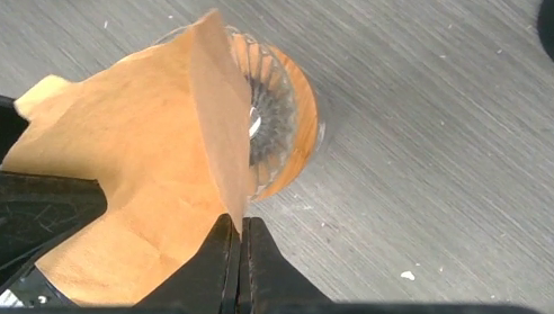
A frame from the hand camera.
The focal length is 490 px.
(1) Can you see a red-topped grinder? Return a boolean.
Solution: false
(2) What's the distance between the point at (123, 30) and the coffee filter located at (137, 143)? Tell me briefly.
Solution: roughly 34.3 cm
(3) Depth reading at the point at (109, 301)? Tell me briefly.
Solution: 17.0 cm, roughly.
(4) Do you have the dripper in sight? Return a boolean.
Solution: true
